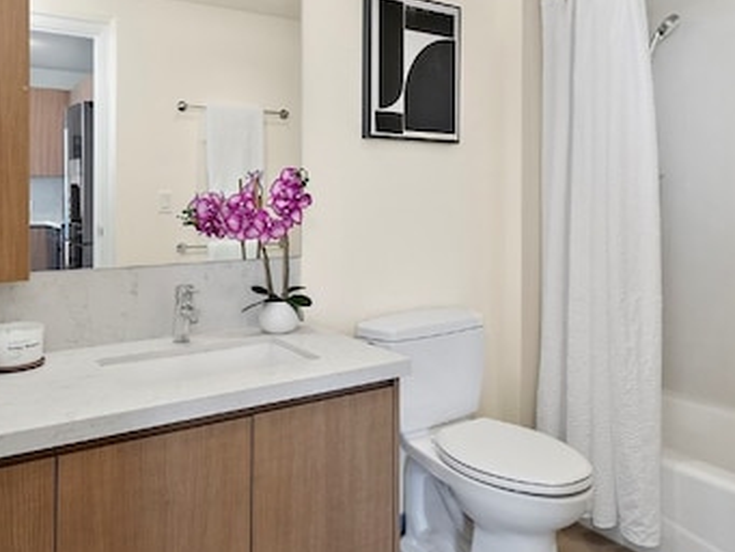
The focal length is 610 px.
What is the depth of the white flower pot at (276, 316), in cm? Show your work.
Endpoints: (257, 318), (300, 318)
Physical span ~ 13.5 cm
Apparent span = 300 - 257 = 43 px
Depth = focal length * physical span / apparent span = 610 * 13.5 / 43 = 191.5 cm
